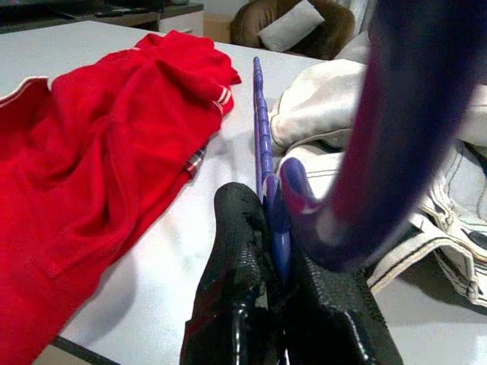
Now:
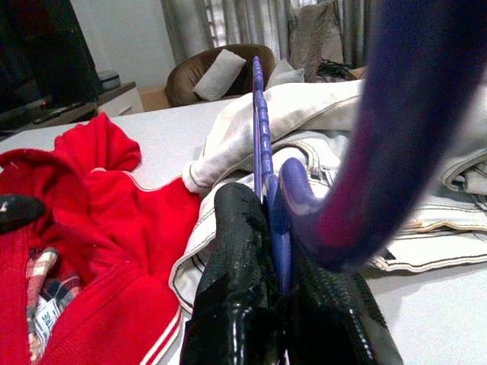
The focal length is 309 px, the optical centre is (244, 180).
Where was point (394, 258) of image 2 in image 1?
[481, 293]
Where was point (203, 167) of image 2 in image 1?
[286, 124]
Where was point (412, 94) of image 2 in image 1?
on the gripper
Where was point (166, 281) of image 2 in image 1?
hidden
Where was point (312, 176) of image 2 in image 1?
hidden
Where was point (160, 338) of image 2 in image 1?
hidden
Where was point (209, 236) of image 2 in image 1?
hidden
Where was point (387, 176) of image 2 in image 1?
on the gripper
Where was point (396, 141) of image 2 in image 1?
on the gripper
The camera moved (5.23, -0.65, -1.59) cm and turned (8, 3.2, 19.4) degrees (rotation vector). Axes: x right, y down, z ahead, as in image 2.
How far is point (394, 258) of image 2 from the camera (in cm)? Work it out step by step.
Same point in image 1: (481, 293)
Lens distortion: small
Corrected for the turn = (481, 293) rotated by (-8, -3.2, -19.4) degrees = (495, 253)
Shift in x = 495 − 394 = 101 px
Pixels from centre = 495 − 244 = 251 px
Depth = (focal length × move right − pixels from centre × move ahead) / shift = (309 × 5.23 − 251 × (-1.59)) / 101 = (1616.07 − (-399.09)) / 101 = 2015.16 / 101 = 20.0 cm
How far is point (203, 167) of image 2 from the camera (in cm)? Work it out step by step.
Same point in image 1: (286, 124)
Lens distortion: small
Corrected for the turn = (286, 124) rotated by (-8, -3.2, -19.4) degrees = (255, 159)
Shift in x = 255 − 203 = 52 px
Pixels from centre = 255 − 244 = 11 px
Depth = (focal length × move right − pixels from centre × move ahead) / shift = (309 × 5.23 − 11 × (-1.59)) / 52 = (1616.07 − (-17.49)) / 52 = 1633.56 / 52 = 31.4 cm
